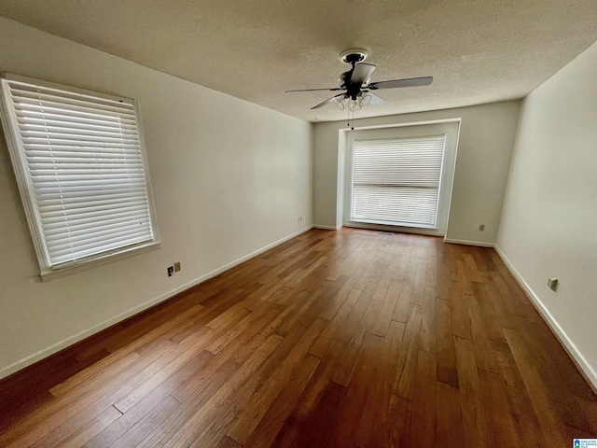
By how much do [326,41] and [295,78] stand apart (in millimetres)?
797

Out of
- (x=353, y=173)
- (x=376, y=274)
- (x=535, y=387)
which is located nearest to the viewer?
(x=535, y=387)

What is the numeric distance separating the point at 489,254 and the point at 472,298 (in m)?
1.79

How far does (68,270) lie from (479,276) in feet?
14.3

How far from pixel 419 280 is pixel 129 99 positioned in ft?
12.0

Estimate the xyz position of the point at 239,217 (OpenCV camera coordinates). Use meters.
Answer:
(-0.87, -0.10, 3.48)

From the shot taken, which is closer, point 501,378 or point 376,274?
point 501,378

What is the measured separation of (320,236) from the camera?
5.04m

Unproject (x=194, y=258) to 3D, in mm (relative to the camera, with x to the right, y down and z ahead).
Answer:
(-1267, 415, 2879)

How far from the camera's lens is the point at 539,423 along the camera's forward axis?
51.4 inches

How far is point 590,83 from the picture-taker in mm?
1902

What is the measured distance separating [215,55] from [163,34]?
0.42m

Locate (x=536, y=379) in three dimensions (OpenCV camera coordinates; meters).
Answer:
(1.60, 1.04, 1.58)

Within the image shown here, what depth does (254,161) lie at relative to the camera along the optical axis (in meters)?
3.64

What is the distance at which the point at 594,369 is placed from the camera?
1549 mm

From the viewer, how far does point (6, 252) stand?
1.58 meters

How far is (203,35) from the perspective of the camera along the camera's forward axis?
1.69m

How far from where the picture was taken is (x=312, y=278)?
10.1ft

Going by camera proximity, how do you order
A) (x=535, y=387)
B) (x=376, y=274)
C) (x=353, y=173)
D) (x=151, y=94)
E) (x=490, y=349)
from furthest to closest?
(x=353, y=173)
(x=376, y=274)
(x=151, y=94)
(x=490, y=349)
(x=535, y=387)

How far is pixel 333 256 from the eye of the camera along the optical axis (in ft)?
12.7

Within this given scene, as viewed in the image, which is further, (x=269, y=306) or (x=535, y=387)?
(x=269, y=306)

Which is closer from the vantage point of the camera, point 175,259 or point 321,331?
point 321,331

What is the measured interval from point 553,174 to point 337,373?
2825mm
